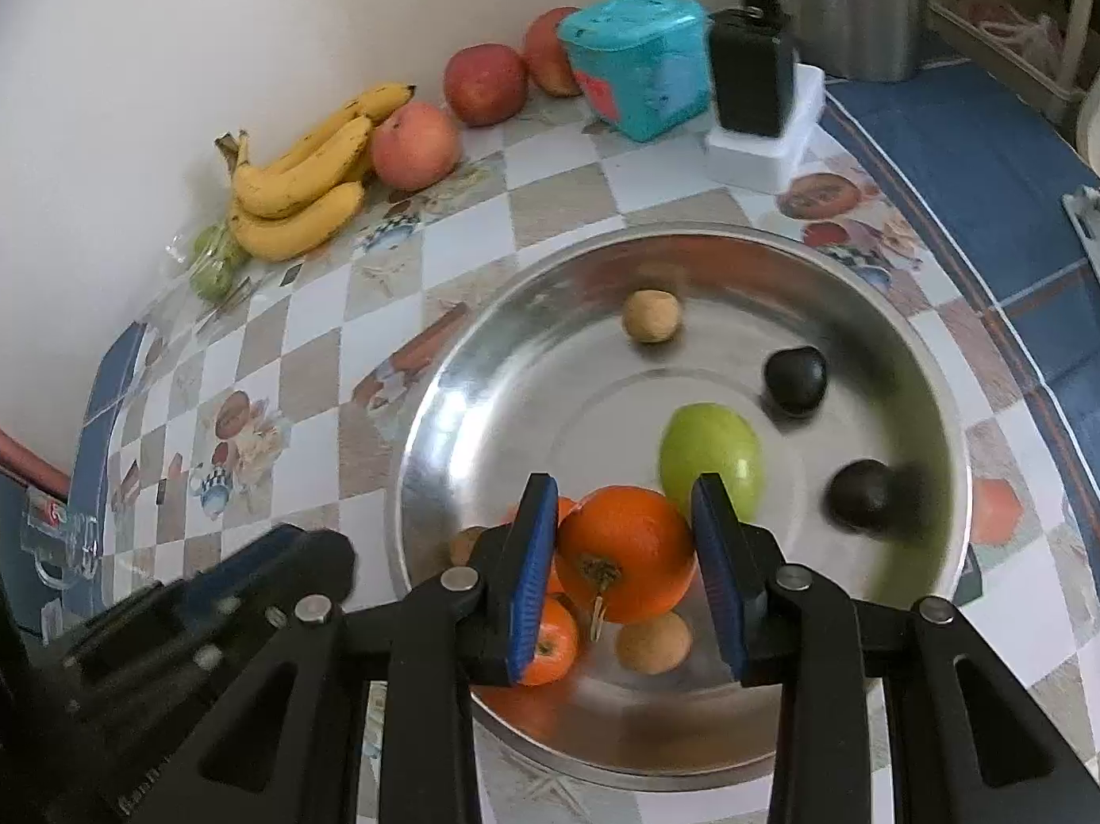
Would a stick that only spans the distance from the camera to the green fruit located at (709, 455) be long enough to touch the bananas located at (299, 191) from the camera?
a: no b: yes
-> a
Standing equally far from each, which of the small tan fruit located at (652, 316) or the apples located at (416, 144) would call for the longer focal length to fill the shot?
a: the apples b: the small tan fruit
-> b
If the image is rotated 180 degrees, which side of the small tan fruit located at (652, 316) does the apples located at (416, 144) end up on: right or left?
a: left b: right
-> b
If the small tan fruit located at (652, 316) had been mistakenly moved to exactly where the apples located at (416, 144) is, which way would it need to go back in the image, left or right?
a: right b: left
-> a
